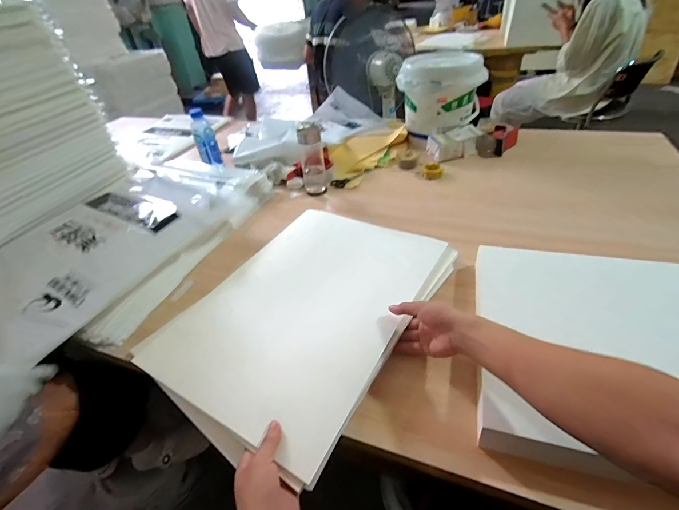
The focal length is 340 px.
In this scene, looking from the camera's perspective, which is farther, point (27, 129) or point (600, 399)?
point (27, 129)

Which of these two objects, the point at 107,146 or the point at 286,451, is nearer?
the point at 286,451

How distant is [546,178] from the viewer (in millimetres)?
968

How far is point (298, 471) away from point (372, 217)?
61.9 cm

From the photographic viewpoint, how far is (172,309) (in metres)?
0.702

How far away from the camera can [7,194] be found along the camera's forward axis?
80.4 centimetres

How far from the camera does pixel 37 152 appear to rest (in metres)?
0.873

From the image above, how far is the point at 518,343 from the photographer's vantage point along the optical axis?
0.405 meters

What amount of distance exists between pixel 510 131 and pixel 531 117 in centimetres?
109.4

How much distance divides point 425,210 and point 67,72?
1041 millimetres

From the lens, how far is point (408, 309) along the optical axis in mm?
536

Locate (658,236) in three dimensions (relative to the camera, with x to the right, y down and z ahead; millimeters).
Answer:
(676, -38, 718)

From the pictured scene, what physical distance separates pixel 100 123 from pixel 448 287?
1.120 metres

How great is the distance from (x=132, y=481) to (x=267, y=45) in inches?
100.76

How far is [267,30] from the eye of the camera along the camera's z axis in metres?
2.283

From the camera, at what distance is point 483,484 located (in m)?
0.420

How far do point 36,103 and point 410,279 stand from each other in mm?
1037

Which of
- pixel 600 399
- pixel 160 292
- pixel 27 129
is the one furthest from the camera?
pixel 27 129

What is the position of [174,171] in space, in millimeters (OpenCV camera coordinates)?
(-518, -263, 1063)

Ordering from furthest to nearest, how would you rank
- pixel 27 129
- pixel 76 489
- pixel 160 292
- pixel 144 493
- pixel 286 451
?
pixel 76 489, pixel 144 493, pixel 27 129, pixel 160 292, pixel 286 451

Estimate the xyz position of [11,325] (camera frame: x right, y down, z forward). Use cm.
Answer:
(-51.4, 11.0, 52.9)

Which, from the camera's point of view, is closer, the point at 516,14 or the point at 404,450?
the point at 404,450

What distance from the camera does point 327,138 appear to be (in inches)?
50.22
